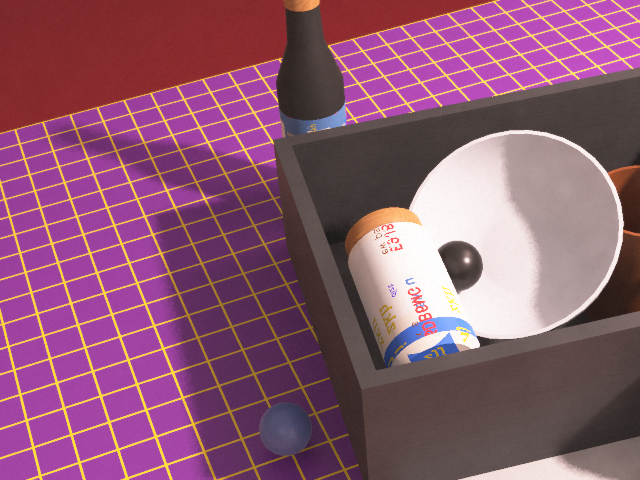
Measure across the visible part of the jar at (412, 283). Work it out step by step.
True size ~ 6.4 cm
Endpoints: (362, 303), (446, 271)
Size in the image = sqrt((446 - 362)**2 + (303 - 271)**2) = 90 px
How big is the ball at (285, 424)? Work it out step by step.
True size ~ 3.9 cm
Endpoints: (285, 402), (285, 455)
Size in the image = 455 - 402 = 53 px
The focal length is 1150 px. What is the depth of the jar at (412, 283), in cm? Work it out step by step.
Depth = focal length * true size / size in the image = 1150 * 6.4 / 90 = 81.8 cm
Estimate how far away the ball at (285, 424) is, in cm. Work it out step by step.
Depth = focal length * true size / size in the image = 1150 * 3.9 / 53 = 84.6 cm
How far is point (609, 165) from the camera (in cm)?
106.9
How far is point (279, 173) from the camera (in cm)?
98.6
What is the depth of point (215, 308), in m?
1.00
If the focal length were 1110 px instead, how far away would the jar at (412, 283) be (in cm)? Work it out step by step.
Depth = focal length * true size / size in the image = 1110 * 6.4 / 90 = 78.9 cm
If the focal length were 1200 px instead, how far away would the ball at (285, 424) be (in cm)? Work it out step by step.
Depth = focal length * true size / size in the image = 1200 * 3.9 / 53 = 88.3 cm
